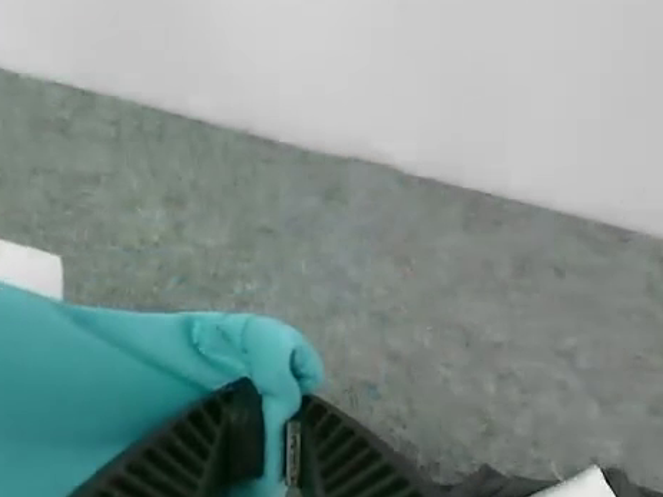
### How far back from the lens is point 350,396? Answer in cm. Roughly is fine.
Approximately 35 cm

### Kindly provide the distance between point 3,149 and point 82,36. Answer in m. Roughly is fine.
Approximately 0.10 m

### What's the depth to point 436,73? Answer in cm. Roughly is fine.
Approximately 45 cm

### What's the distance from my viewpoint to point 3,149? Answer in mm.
Approximately 404 mm

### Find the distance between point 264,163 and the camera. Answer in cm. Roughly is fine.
Approximately 45 cm

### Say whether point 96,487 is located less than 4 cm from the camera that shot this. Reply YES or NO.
NO

